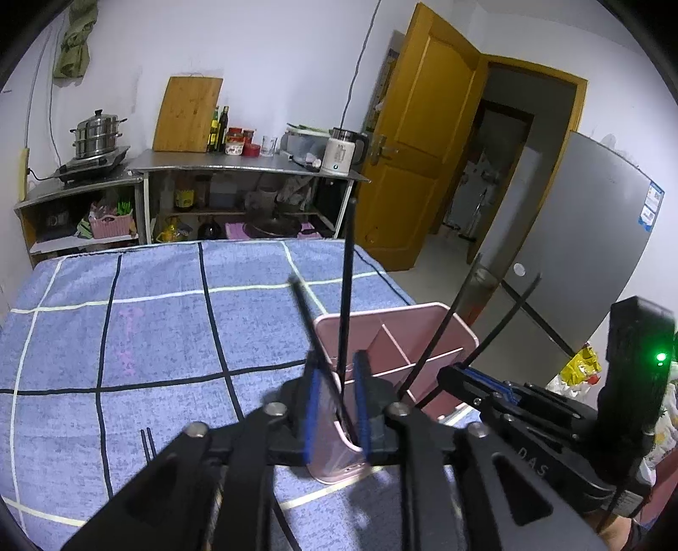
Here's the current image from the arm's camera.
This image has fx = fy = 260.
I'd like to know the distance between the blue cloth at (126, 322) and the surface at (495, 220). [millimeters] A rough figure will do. 3124
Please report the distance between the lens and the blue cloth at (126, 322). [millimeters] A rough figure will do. 268
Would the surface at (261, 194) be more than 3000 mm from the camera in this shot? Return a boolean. False
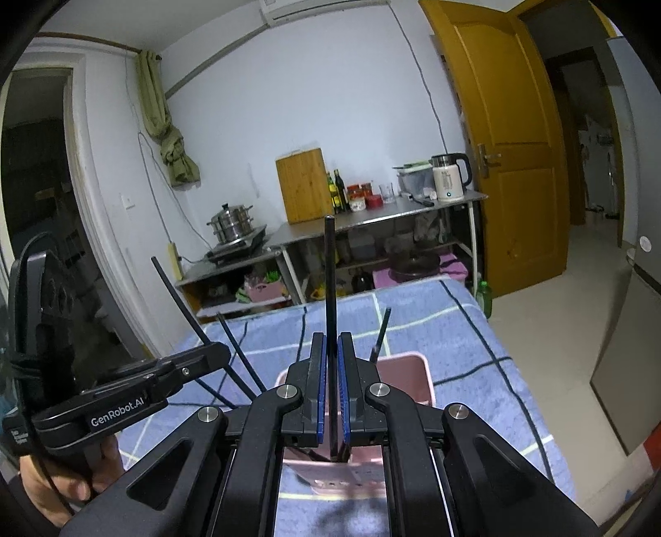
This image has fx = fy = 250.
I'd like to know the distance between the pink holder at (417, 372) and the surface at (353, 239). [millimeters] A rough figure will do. 1375
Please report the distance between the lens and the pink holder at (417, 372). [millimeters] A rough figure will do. 223
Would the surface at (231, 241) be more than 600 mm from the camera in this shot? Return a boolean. True
